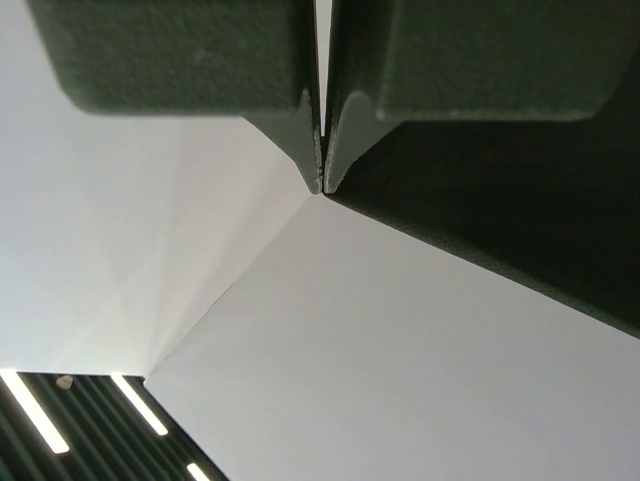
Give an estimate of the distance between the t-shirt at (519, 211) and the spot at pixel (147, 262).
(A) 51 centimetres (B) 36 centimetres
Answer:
(A) 51 centimetres
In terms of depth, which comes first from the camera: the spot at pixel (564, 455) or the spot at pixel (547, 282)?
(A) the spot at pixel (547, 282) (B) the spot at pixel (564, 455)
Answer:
(A) the spot at pixel (547, 282)
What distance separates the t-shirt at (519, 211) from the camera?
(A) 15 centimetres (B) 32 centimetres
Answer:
(A) 15 centimetres
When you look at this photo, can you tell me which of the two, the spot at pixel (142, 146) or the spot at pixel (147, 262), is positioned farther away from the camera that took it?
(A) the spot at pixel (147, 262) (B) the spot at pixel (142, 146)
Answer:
(A) the spot at pixel (147, 262)
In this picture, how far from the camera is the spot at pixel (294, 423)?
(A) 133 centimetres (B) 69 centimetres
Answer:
(B) 69 centimetres
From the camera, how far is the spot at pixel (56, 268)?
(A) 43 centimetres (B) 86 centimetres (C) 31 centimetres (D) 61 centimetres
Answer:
(A) 43 centimetres
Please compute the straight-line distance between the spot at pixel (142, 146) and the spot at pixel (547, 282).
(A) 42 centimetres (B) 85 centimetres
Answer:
(A) 42 centimetres
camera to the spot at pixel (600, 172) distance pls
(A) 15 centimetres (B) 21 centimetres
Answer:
(A) 15 centimetres
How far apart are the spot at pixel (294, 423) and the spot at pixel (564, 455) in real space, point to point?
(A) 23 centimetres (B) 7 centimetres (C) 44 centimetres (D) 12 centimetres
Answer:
(C) 44 centimetres
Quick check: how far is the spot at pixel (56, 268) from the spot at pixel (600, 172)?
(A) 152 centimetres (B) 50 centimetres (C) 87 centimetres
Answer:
(B) 50 centimetres
